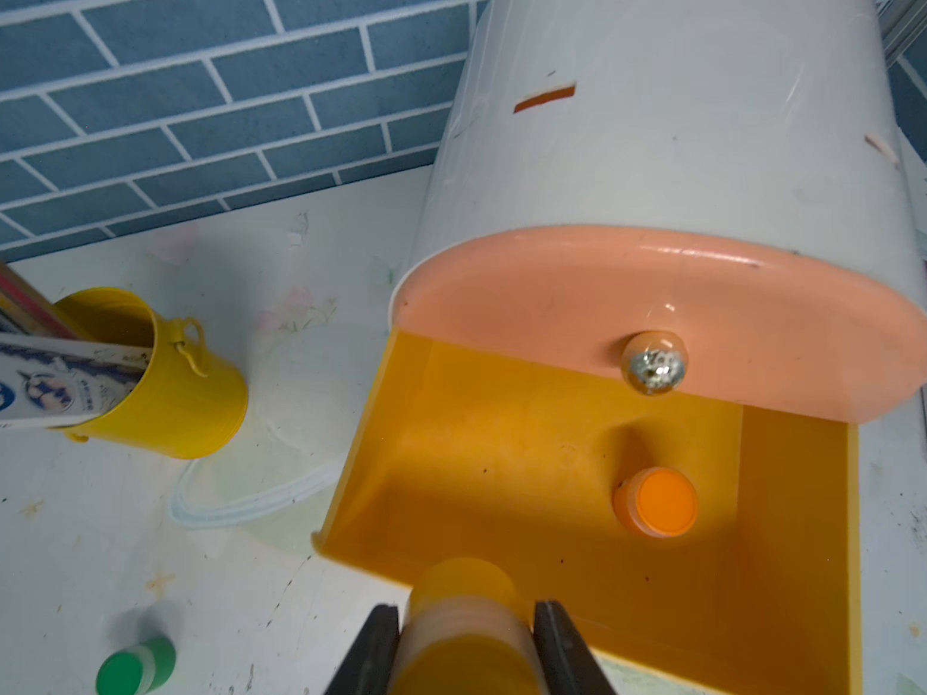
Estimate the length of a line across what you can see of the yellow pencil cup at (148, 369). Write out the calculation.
Physical size ~ 9.1 cm
Edges: (136, 446), (158, 314)
Apparent size = sqrt((158 - 136)**2 + (446 - 314)**2) = 134 px
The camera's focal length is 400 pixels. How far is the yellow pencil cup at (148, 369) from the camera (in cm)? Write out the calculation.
Depth = focal length * physical size / apparent size = 400 * 9.1 / 134 = 27.2 cm
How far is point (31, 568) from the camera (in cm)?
32.7
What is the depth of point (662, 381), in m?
0.143
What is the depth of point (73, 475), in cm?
34.9
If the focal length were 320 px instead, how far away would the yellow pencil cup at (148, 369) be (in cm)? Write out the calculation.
Depth = focal length * physical size / apparent size = 320 * 9.1 / 134 = 21.7 cm
